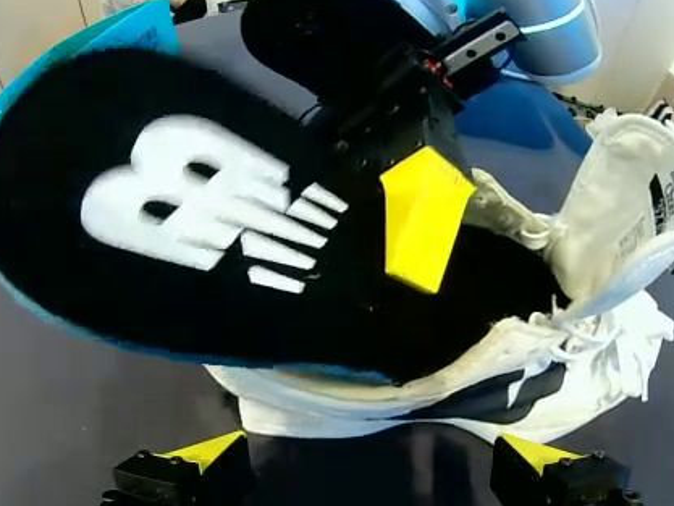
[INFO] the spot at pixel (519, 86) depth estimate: 434 millimeters
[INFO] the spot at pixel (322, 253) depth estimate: 81 millimeters
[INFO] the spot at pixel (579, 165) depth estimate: 322 millimeters
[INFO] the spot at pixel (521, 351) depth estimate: 96 millimeters
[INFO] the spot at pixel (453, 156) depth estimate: 103 millimeters
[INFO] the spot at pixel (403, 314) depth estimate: 97 millimeters
